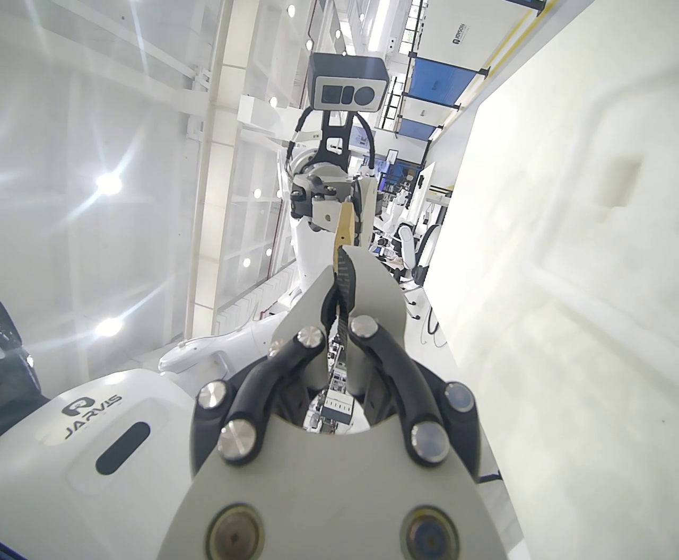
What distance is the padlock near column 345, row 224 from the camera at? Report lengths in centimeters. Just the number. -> 15.8
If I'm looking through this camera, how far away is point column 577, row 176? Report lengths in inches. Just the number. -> 9.4
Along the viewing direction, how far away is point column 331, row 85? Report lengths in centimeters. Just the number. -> 20.7
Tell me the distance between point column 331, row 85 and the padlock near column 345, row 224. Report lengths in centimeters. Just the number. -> 13.5
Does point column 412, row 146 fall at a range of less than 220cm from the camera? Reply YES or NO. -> NO
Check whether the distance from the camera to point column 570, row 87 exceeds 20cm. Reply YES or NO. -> YES
